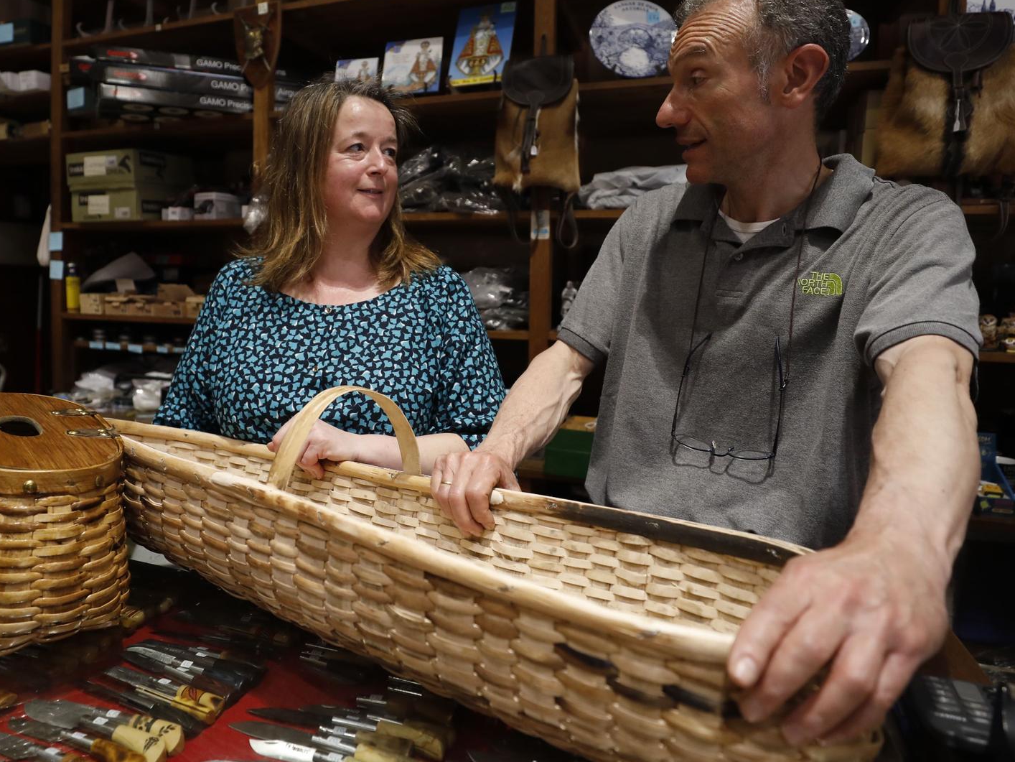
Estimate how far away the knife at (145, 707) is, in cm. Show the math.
Edges: (89, 681), (201, 732)
Actual span across the line of sight ~ 11.9 cm
Apparent span = sqrt((201 - 89)**2 + (732 - 681)**2) = 123 px
Focal length ~ 680 px
Depth = focal length * actual span / apparent span = 680 * 11.9 / 123 = 65.8 cm
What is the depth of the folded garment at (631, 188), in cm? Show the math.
Edges: (579, 197), (685, 176)
Actual span across the line of sight ~ 35.1 cm
Apparent span = sqrt((685 - 579)**2 + (197 - 176)**2) = 108 px
Depth = focal length * actual span / apparent span = 680 * 35.1 / 108 = 221.0 cm
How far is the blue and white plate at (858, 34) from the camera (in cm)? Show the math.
Edges: (852, 10), (854, 60)
Actual span across the line of sight ~ 14.7 cm
Apparent span = sqrt((854 - 852)**2 + (60 - 10)**2) = 50 px
Depth = focal length * actual span / apparent span = 680 * 14.7 / 50 = 199.9 cm
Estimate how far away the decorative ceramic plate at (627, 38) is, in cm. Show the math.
Edges: (589, 34), (675, 34)
Actual span across the line of sight ~ 27.1 cm
Apparent span = 675 - 589 = 86 px
Depth = focal length * actual span / apparent span = 680 * 27.1 / 86 = 214.3 cm
